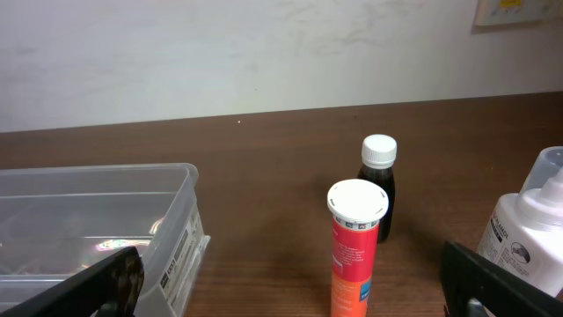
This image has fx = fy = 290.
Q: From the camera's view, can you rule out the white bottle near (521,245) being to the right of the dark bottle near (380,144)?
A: no
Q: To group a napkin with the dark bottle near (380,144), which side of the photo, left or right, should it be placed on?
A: right
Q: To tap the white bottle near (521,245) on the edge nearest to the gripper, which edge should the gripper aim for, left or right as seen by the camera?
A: left
